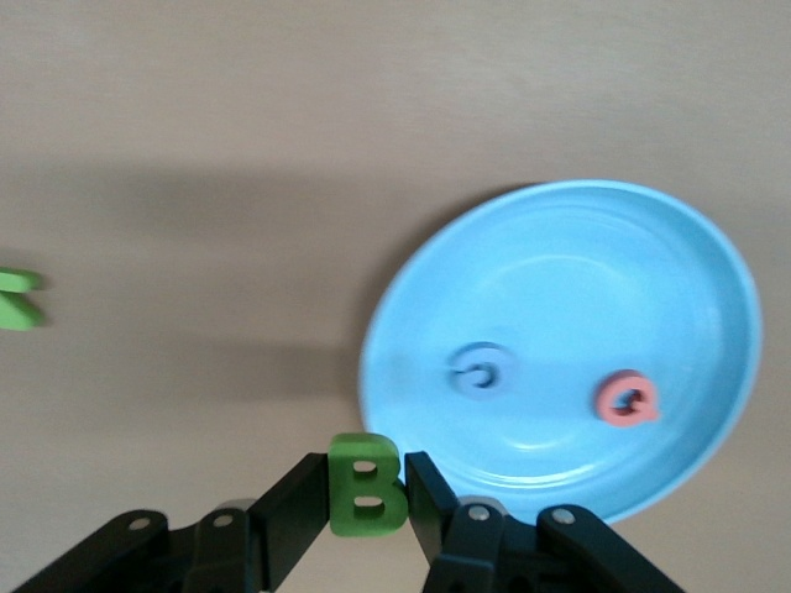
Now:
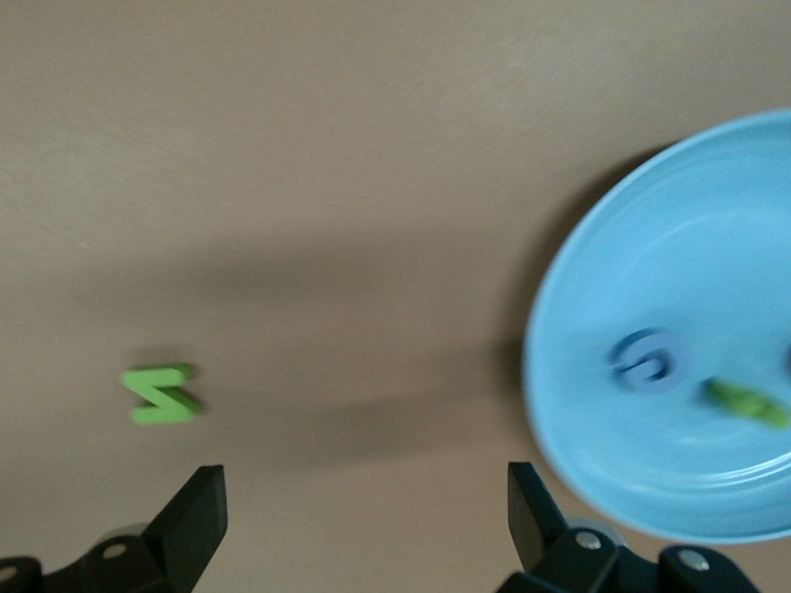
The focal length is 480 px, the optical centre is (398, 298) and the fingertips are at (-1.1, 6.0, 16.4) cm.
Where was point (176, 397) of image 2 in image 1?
[16, 304]
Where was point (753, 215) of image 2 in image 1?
[595, 265]
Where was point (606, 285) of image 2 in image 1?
[458, 295]
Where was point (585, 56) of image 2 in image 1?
[486, 81]
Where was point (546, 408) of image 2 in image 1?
[379, 392]
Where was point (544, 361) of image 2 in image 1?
[387, 348]
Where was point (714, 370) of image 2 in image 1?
[532, 389]
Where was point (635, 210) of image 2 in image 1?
[499, 234]
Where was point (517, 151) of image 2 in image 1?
[406, 150]
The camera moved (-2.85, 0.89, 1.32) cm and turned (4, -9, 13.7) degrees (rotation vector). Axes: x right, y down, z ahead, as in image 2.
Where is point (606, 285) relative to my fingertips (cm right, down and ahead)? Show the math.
In image 1: (458, 295)
Lens distortion: small
Corrected for the turn = (458, 295) rotated by (-4, 9, -13.7) degrees = (538, 305)
Disparity in x = 538 − 606 = -68 px
Pixels from centre = 538 − 398 = 140 px
Depth = (focal length × move right − pixels from centre × move ahead) ÷ disparity = (480 × (-2.85) − 140 × 1.32) ÷ (-68) = (-1368 − 184.8) ÷ (-68) = -1552.8 ÷ (-68) = 22.8 cm
Right of the camera = (x − centre x) × depth ÷ focal length = (606 − 398) × 22.8 ÷ 480 = 9.9 cm
Down from the camera = (y − centre y) × depth ÷ focal length = (285 − 298) × 22.8 ÷ 480 = -0.6 cm
Offset = (right, down, depth) − fingertips = (9.9, -0.6, 22.8) − (-1.1, 6.0, 16.4) = (11.0, -6.6, 6.4) cm
Between the fingers? no
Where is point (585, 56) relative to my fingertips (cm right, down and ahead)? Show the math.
In image 1: (486, 81)
Lens distortion: small
Corrected for the turn = (486, 81) rotated by (-4, 9, -13.7) degrees = (511, 90)
Disparity in x = 511 − 585 = -74 px
Pixels from centre = 511 − 398 = 113 px
Depth = (focal length × move right − pixels from centre × move ahead) ÷ disparity = (480 × (-2.85) − 113 × 1.32) ÷ (-74) = (-1368 − 149.16) ÷ (-74) = -1517.16 ÷ (-74) = 20.5 cm
Right of the camera ≈ 8.1 cm
Down from the camera ≈ -10.5 cm
Offset = (right, down, depth) − fingertips = (8.1, -10.5, 20.5) − (-1.1, 6.0, 16.4) = (9.2, -16.5, 4.1) cm
Between the fingers? no
